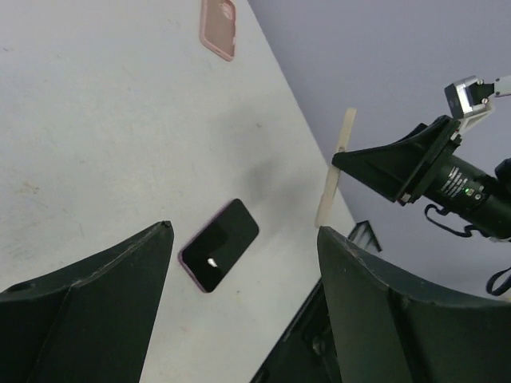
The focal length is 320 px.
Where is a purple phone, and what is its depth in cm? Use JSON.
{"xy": [211, 253], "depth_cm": 43.7}
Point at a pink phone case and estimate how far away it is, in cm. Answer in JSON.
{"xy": [219, 12], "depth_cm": 60.7}
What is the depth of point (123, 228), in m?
0.36
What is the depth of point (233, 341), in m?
0.43
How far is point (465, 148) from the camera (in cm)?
64.9
